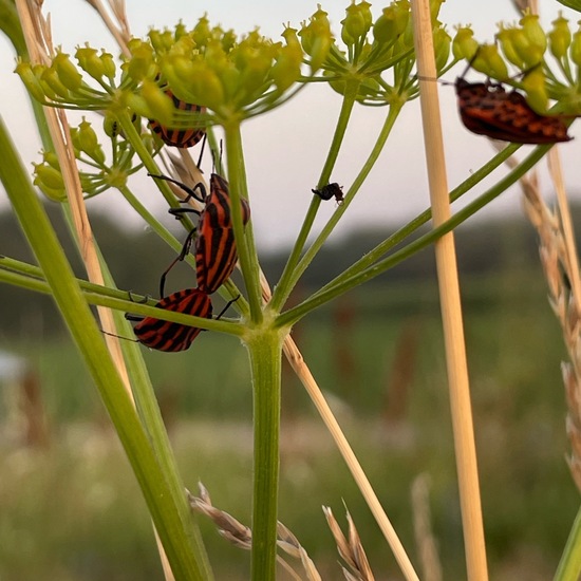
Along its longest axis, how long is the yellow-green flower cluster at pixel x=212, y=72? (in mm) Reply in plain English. Judging from the image, the yellow-green flower cluster at pixel x=212, y=72 is about 14 mm long.
